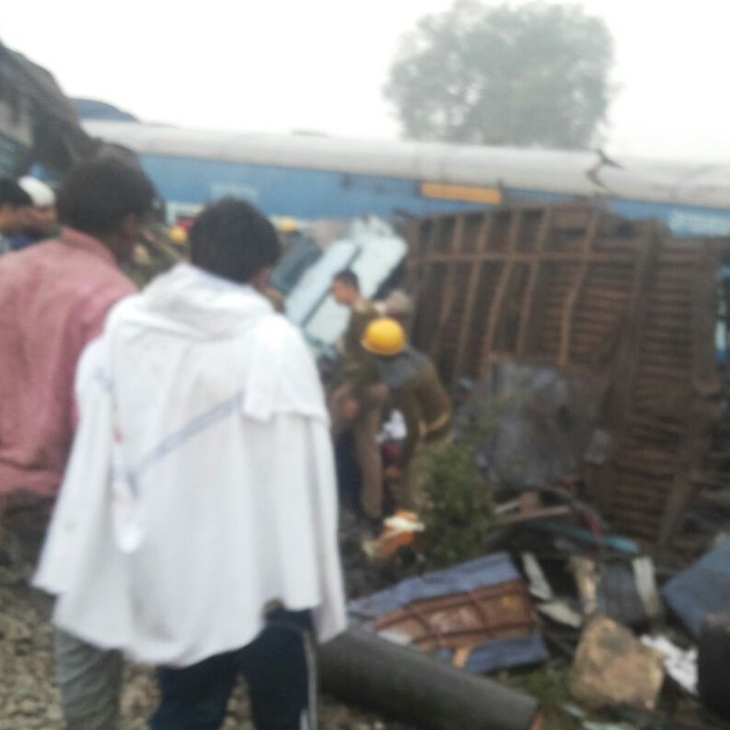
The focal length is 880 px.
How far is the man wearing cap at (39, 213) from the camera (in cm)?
450.4
